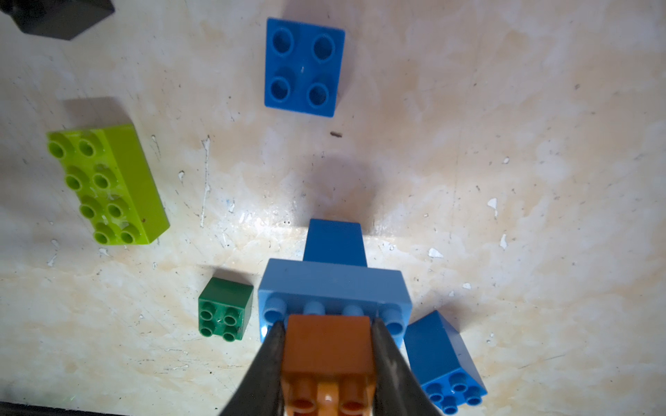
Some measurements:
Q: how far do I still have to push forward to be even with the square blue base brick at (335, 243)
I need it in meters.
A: Estimated 0.04 meters.
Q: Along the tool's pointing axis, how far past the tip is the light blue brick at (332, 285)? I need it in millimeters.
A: Approx. 13 millimeters.
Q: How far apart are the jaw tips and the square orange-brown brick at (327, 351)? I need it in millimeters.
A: Estimated at 18 millimeters.
